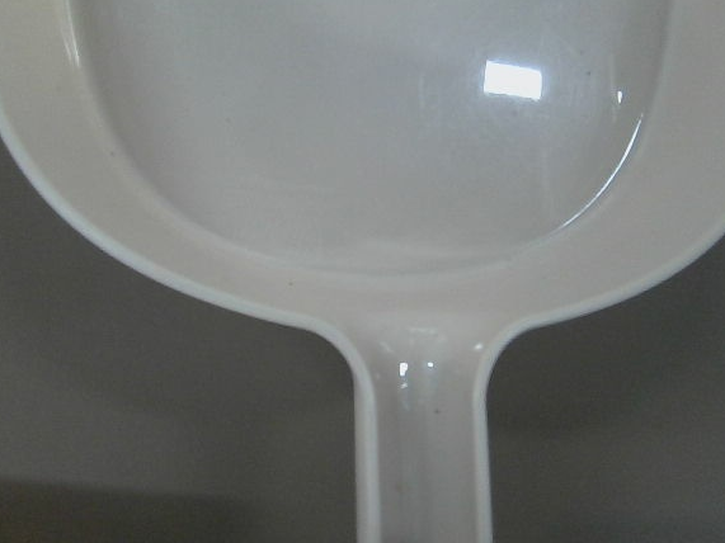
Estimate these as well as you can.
<question>Guess how far the surface at x=253, y=64 is from the lens. In cm, please. Tell me briefly.</question>
<answer>Looks like 19.6 cm.</answer>
<question>Let me know the depth of the surface at x=608, y=363. In cm, please. Tell me briefly.</question>
<answer>About 27.1 cm.</answer>
<question>How far is the surface at x=608, y=363 to the surface at x=282, y=269 (cm)? Tell me briefly.</question>
<answer>Somewhere around 17.1 cm.</answer>
<question>Depth ordering question: the surface at x=238, y=434 in front of the surface at x=282, y=269 relative to the camera? (yes/no)</question>
<answer>no</answer>
